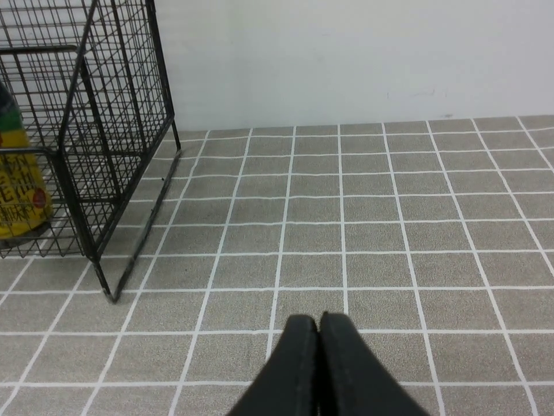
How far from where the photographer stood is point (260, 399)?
0.08 meters

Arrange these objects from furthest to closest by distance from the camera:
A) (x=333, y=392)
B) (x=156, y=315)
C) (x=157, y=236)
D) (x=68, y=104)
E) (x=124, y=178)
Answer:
(x=124, y=178), (x=157, y=236), (x=156, y=315), (x=68, y=104), (x=333, y=392)

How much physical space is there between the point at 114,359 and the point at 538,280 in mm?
284

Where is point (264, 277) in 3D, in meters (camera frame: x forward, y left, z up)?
(0.380, 0.009, -0.051)

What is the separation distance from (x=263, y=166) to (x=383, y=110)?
0.16 metres

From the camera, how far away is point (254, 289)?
369mm

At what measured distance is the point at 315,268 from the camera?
38.4 cm

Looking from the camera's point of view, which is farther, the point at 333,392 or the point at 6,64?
the point at 6,64

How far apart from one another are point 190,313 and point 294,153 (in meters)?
0.24

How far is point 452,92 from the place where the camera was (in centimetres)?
56.4

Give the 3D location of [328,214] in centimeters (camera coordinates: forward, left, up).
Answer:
(44.3, -4.3, -0.6)

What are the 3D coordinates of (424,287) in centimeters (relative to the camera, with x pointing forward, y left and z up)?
(35.7, -10.2, -5.5)

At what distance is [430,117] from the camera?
58.1cm

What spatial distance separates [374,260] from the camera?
38.7cm

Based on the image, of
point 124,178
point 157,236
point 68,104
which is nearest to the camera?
point 68,104

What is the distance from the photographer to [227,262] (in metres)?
0.40

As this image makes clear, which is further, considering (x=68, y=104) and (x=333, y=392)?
(x=68, y=104)

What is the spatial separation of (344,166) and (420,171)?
0.07 m

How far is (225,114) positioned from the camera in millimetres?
593

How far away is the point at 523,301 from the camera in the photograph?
1.108 ft

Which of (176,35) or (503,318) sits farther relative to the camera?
(176,35)

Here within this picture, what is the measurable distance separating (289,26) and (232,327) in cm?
32.6

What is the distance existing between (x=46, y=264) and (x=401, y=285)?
27.0 centimetres
